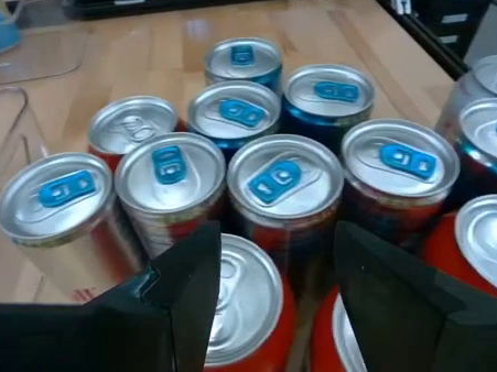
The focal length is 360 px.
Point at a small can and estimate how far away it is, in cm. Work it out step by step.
Pixel: (327, 97)
Endpoints: (286, 86), (366, 119)
Size in the image = √((366 - 286)² + (119 - 86)²) = 87 px
Physical size ≈ 4.9 cm
Distance from the camera = focal length × physical size / size in the image = 360 × 4.9 / 87 = 20.3 cm
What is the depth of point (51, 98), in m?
0.445
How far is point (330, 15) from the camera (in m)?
0.558
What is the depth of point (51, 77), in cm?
47.7
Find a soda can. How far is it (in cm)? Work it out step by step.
Pixel: (63, 222)
Endpoints: (24, 252), (115, 202)
Size in the image = √((115 - 24)² + (252 - 202)²) = 104 px
Physical size ≈ 4.3 cm
Distance from the camera = focal length × physical size / size in the image = 360 × 4.3 / 104 = 14.9 cm
